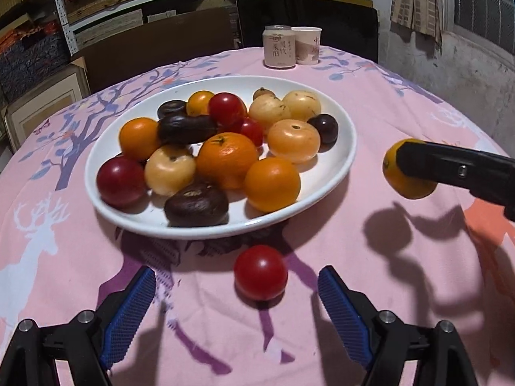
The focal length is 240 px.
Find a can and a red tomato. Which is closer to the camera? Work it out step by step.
Can: at (278, 47), depth ≈ 37.3 cm
Red tomato: at (261, 271), depth ≈ 11.7 cm
Comparison: 11.7 < 37.3
Closer: red tomato
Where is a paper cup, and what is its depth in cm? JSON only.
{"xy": [306, 45], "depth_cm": 38.7}
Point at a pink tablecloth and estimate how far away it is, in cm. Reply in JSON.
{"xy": [372, 292], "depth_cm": 12.2}
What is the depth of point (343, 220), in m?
0.16
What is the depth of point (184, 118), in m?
0.16
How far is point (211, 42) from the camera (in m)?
1.05
